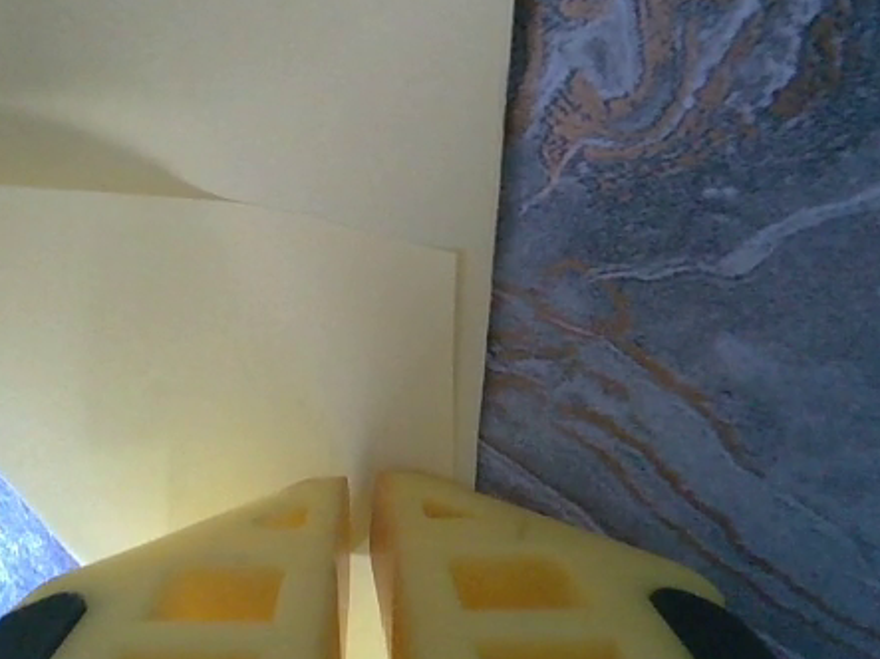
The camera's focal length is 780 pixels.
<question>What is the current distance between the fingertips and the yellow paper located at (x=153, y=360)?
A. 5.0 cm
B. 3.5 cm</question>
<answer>B. 3.5 cm</answer>
